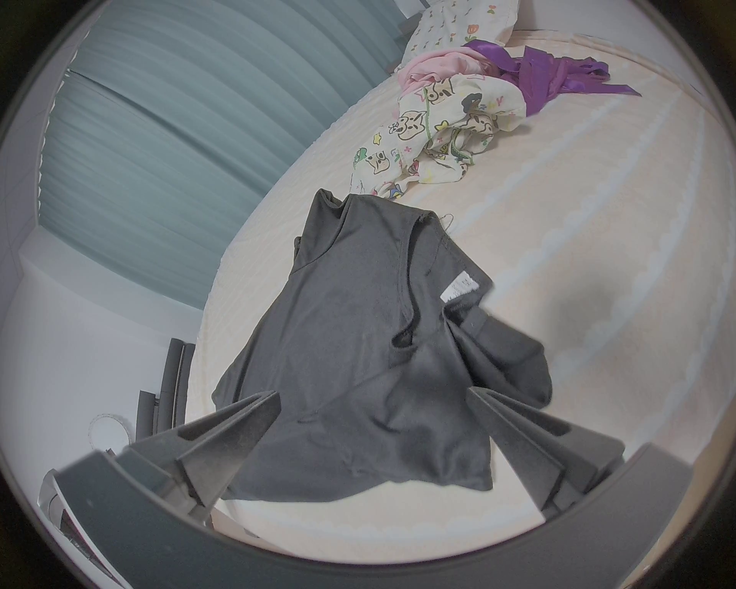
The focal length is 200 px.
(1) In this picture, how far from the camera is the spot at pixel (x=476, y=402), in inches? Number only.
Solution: 3.1
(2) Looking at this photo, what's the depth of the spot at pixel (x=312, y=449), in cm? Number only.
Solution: 17.1
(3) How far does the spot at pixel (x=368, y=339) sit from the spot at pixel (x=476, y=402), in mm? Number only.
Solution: 131
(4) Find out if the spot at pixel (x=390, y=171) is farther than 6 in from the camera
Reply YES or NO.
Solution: YES
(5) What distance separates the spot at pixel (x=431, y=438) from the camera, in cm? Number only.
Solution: 11.8
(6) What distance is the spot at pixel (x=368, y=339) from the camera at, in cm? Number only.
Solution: 20.0
